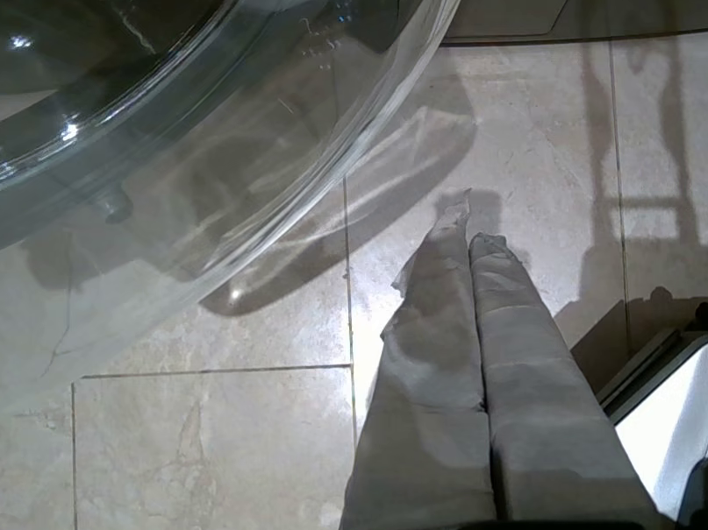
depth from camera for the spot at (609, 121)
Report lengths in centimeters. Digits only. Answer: 66.0
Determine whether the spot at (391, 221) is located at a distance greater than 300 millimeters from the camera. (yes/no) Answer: yes
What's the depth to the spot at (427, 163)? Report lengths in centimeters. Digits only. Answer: 67.7
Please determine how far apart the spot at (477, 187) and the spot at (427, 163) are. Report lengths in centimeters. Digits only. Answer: 6.6
